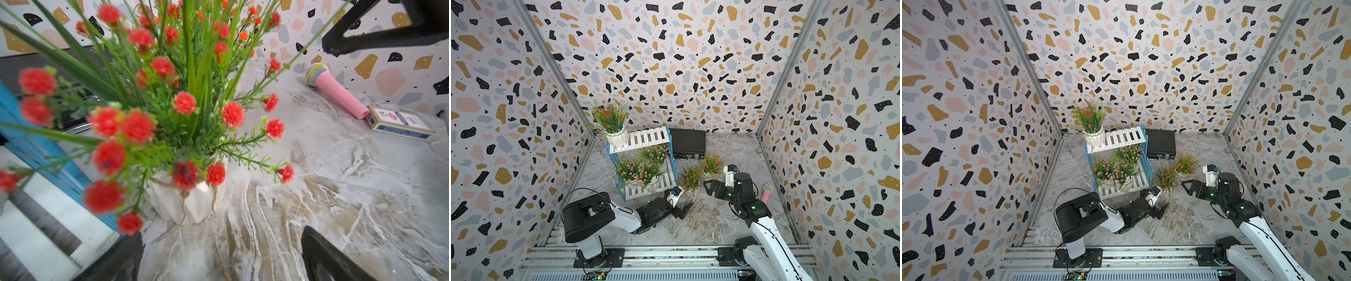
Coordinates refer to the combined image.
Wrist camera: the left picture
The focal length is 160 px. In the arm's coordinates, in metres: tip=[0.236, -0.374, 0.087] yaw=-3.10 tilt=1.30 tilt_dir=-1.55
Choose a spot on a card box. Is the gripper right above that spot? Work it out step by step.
Card box: at (399, 123)
Going straight down, the gripper lands at: (217, 266)
Offset right in the image ≈ 0.331 m
Offset up in the image ≈ 0.201 m
Image right, in the arm's axes = (cos(yaw), sin(yaw)) = (cos(-3.10), sin(-3.10)) = (-0.999, -0.042)
Image up, in the arm's axes = (-sin(yaw), cos(yaw)) = (0.042, -0.999)
Move = offset right × image right + offset up × image up = 0.331 × (-0.999, -0.042) + 0.201 × (0.042, -0.999) = (-0.322, -0.215) m
New position = tip + move = (0.236, -0.374) + (-0.322, -0.215) = (-0.086, -0.589) m
Length of the move = √((-0.322)² + (-0.215)²) = 0.387 m
Lined up (within 0.02 m)? 0.387 ≥ 0.02, so no
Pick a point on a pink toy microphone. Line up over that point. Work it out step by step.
Pink toy microphone: at (335, 93)
Going straight down, the gripper lands at: (217, 266)
Offset right in the image ≈ 0.264 m
Offset up in the image ≈ 0.304 m
Image right, in the arm's axes = (cos(yaw), sin(yaw)) = (cos(-3.10), sin(-3.10)) = (-0.999, -0.042)
Image up, in the arm's axes = (-sin(yaw), cos(yaw)) = (0.042, -0.999)
Move = offset right × image right + offset up × image up = 0.264 × (-0.999, -0.042) + 0.304 × (0.042, -0.999) = (-0.251, -0.315) m
New position = tip + move = (0.236, -0.374) + (-0.251, -0.315) = (-0.015, -0.689) m
Length of the move = √((-0.251)² + (-0.315)²) = 0.403 m
Lined up to begin with (within 0.02 m)? 0.403 ≥ 0.02, so no
